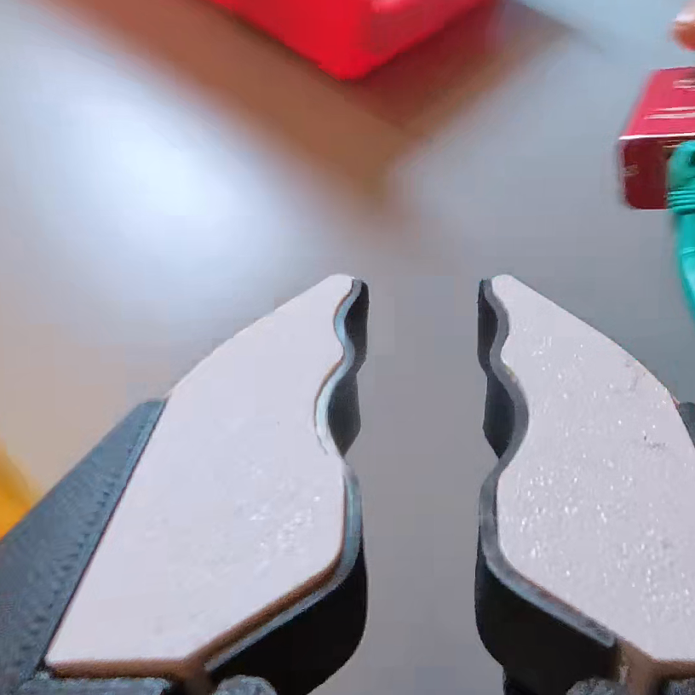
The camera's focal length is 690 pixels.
Who is nearer to the camera, the spot at (x=246, y=522) or the spot at (x=284, y=221)?
A) the spot at (x=246, y=522) B) the spot at (x=284, y=221)
Answer: A) the spot at (x=246, y=522)
Who is nearer to the camera, the spot at (x=297, y=115) or the spot at (x=461, y=339)?
A) the spot at (x=461, y=339) B) the spot at (x=297, y=115)
Answer: A) the spot at (x=461, y=339)
Who is nearer to the camera, the spot at (x=175, y=126) or the spot at (x=575, y=485)?
A) the spot at (x=575, y=485) B) the spot at (x=175, y=126)
Answer: A) the spot at (x=575, y=485)
How far does the spot at (x=5, y=191) lie from the point of view of this shot?
A) 577 millimeters B) 297 millimeters
Answer: B) 297 millimeters
Checking: how far is the spot at (x=246, y=522) from the spot at (x=575, y=485)?
A) 38 millimeters B) 18 millimeters
Answer: A) 38 millimeters
How far do you reckon the spot at (x=461, y=339) is from the spot at (x=284, y=221)?
A) 96 millimeters B) 63 millimeters C) 146 millimeters
Answer: A) 96 millimeters
How far are the spot at (x=175, y=126) and the spot at (x=297, y=115) from each other?
A) 39 millimeters B) 61 millimeters
Answer: B) 61 millimeters
